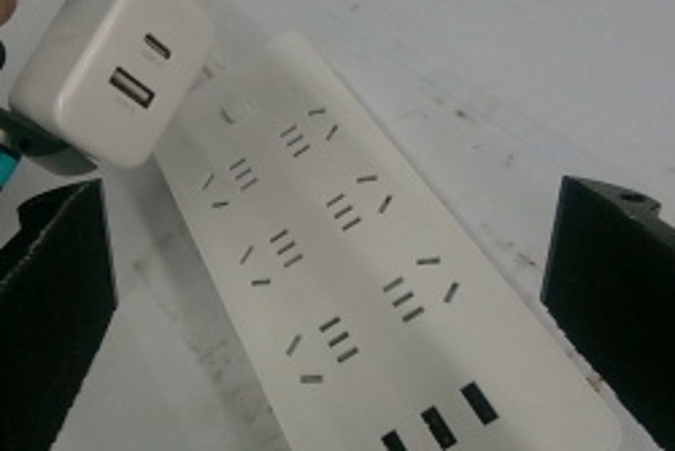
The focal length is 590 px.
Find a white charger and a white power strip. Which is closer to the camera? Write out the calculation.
White charger: pixel (106, 76), depth ≈ 14.4 cm
White power strip: pixel (449, 422), depth ≈ 17.3 cm
Comparison: 14.4 < 17.3
Answer: white charger
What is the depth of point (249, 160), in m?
0.25
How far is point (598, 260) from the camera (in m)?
0.10
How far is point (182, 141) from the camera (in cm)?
26.4
